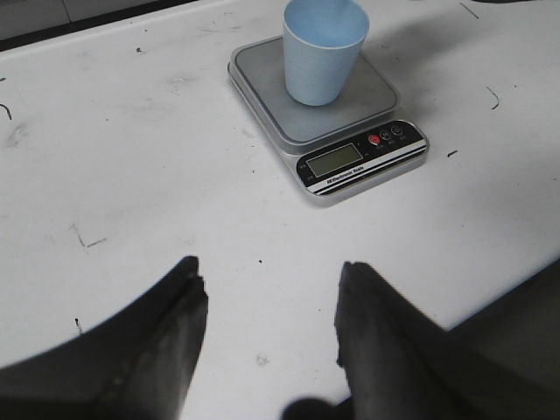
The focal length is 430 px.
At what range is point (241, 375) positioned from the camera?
1.069ft

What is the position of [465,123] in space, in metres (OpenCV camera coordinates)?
(0.208, -0.075, 0.486)

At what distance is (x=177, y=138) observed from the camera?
443 mm

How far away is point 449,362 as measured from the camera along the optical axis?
0.073 m

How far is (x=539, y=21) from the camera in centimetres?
60.1

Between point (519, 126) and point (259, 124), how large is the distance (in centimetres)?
29.6

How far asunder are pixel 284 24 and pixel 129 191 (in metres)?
0.207

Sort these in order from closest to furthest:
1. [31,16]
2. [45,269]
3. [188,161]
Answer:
[45,269] → [188,161] → [31,16]

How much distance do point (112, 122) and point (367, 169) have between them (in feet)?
0.870

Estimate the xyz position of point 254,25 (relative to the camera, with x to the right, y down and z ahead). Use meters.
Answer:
(-0.034, -0.210, 0.549)

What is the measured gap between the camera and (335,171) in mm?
409

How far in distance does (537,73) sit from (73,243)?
56.3 centimetres

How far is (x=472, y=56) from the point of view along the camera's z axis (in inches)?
21.60

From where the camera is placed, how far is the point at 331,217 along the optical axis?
1.333 feet

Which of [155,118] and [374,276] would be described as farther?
[155,118]

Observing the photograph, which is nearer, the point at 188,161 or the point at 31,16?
the point at 188,161

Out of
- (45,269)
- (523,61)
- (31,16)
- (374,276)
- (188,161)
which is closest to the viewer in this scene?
(374,276)

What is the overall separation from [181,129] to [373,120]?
0.651 ft

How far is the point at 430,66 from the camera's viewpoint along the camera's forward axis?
53.2 cm

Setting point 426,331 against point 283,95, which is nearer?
point 426,331

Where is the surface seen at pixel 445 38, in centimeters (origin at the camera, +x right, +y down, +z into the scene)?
(21.6, -19.9, 56.5)

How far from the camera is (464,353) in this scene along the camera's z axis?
0.248 feet

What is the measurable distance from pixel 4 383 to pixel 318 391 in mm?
299
